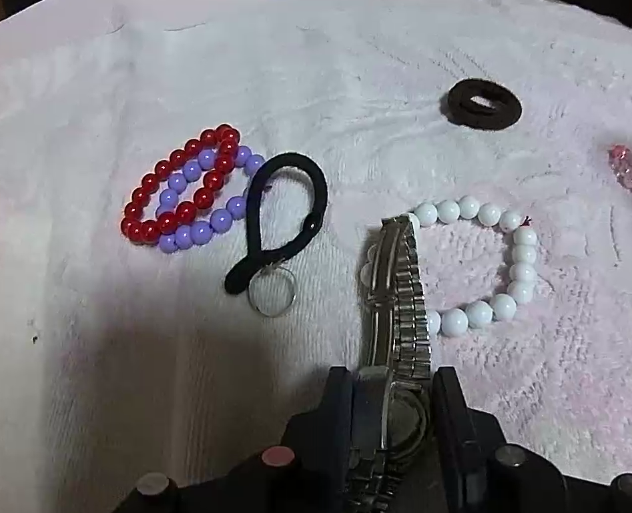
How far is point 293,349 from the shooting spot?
137 millimetres

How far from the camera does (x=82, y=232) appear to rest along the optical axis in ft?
0.615

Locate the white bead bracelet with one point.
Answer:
[488, 270]

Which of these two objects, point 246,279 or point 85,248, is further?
point 85,248

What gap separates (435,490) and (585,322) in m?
0.084

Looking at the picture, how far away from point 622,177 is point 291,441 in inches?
8.52

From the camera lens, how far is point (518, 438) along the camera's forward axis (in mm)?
108

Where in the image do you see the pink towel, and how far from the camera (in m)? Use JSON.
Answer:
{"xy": [622, 384], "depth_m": 0.111}

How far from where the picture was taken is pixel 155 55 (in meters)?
0.329

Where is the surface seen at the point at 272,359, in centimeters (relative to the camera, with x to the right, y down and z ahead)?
(-1.5, 3.5, 13.6)

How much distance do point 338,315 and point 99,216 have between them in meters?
0.137

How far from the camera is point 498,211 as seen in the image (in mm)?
163

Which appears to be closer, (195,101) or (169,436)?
(169,436)

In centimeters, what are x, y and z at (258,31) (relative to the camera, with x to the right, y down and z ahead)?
(-5.9, -20.3, 33.2)

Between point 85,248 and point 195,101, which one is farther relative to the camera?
point 195,101

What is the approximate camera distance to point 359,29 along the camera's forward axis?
310mm

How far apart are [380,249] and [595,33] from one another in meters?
0.417

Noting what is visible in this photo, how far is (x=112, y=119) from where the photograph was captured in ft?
0.837

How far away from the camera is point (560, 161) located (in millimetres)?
185
